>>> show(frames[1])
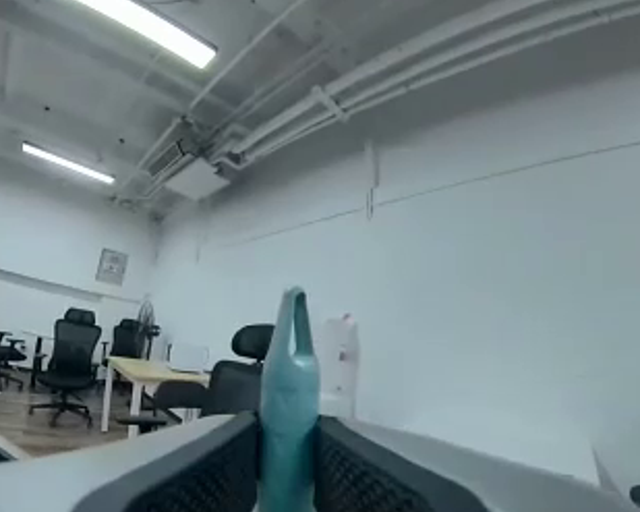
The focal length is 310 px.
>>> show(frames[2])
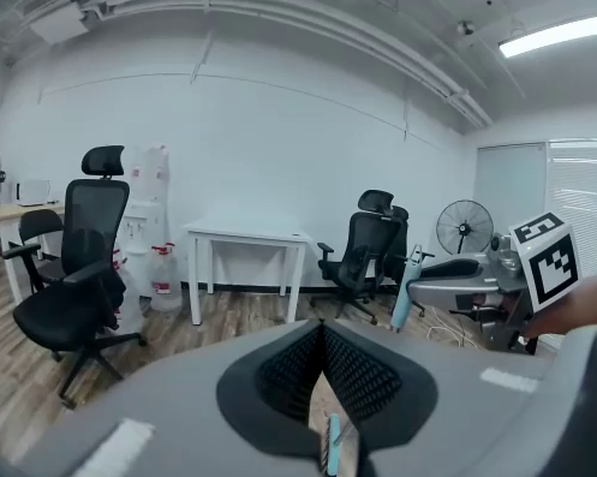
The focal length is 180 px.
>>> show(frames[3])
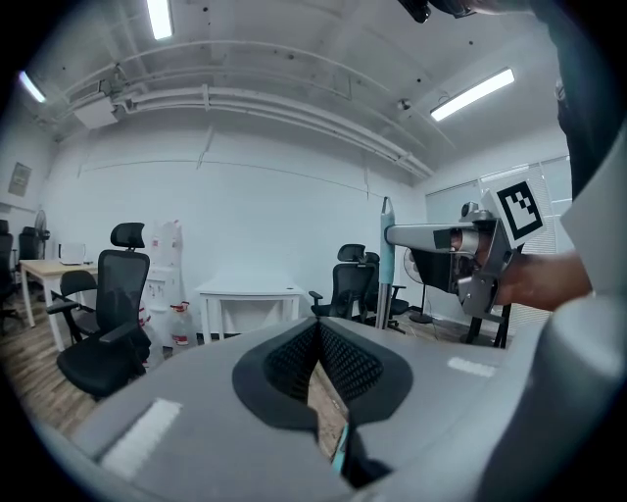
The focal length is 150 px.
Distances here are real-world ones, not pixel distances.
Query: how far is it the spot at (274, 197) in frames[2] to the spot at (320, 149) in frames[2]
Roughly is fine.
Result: 0.6 m
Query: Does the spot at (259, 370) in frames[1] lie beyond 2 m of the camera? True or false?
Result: false
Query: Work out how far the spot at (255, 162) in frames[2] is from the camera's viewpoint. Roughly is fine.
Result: 1.5 m
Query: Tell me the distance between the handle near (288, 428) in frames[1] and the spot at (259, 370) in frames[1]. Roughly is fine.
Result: 1.3 m
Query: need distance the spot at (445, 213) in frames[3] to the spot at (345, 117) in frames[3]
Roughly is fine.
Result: 2.3 m
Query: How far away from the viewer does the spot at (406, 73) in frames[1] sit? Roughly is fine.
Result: 1.6 m
